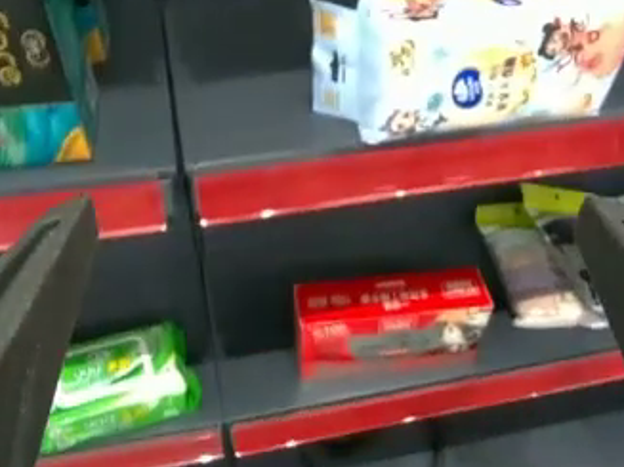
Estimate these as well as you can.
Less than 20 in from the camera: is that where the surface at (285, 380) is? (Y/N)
N
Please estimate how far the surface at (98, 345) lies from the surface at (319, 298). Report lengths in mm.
Approximately 245 mm.
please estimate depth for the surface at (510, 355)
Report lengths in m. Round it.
About 0.74 m.
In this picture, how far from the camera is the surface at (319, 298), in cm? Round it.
The surface at (319, 298) sits about 66 cm away.
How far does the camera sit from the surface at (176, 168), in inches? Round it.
That's 17 in.
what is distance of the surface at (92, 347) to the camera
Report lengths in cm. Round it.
Its depth is about 66 cm.
